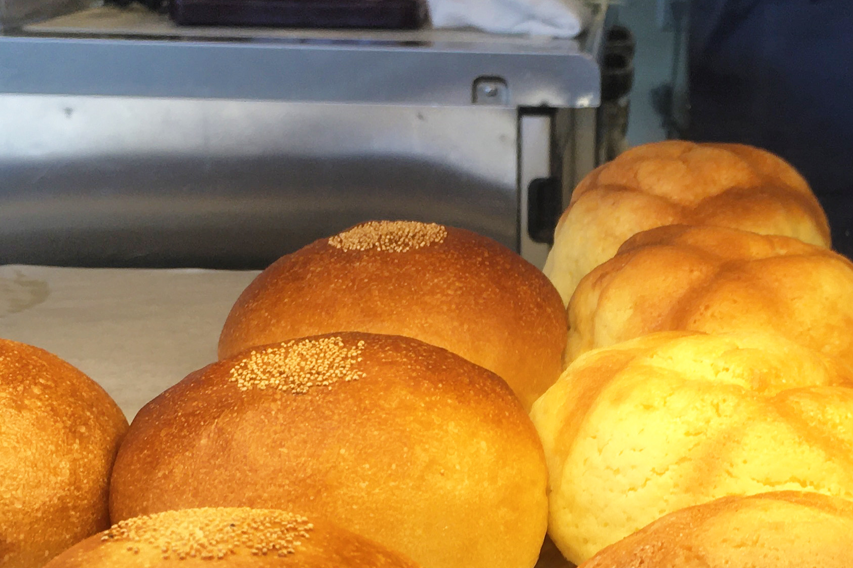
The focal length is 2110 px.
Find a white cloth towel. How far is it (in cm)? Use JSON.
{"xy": [511, 9], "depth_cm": 212.8}
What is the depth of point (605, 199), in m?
2.224
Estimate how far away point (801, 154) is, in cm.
221.0
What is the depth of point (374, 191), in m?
2.303
